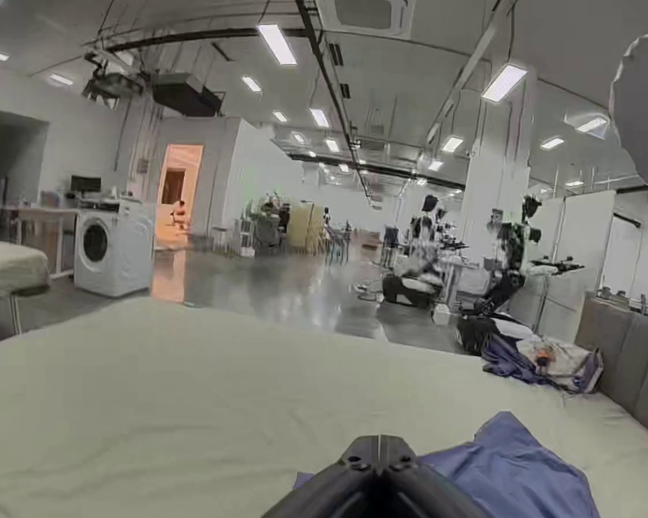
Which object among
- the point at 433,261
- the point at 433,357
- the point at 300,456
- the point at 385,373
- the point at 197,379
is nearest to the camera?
the point at 300,456

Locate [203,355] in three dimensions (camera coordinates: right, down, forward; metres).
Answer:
(-0.343, 0.259, 0.867)

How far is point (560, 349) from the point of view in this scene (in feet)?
3.48

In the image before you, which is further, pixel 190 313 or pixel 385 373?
pixel 190 313

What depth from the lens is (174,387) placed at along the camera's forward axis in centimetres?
67.5

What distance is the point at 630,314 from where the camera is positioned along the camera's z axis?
0.88 m

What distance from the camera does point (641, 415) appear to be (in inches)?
26.36

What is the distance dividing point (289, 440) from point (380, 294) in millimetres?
4508

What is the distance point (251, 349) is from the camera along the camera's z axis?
0.97m

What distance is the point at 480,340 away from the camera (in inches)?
103.74

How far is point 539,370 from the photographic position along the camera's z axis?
3.367 ft

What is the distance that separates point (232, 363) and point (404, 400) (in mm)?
473

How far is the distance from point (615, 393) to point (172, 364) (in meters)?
1.52

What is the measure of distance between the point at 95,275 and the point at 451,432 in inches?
126.59

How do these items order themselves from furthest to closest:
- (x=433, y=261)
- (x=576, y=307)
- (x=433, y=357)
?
(x=433, y=261) > (x=576, y=307) > (x=433, y=357)

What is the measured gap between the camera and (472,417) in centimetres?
71.2

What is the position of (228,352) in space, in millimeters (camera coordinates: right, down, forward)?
(-286, 264, 921)

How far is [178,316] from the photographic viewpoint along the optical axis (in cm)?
115.3

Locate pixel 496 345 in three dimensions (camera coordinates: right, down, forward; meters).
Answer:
(0.753, 0.374, 1.282)

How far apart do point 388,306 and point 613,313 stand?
325.5 centimetres

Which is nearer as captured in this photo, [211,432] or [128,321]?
[211,432]

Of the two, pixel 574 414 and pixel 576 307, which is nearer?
pixel 574 414

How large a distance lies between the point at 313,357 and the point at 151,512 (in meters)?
0.69
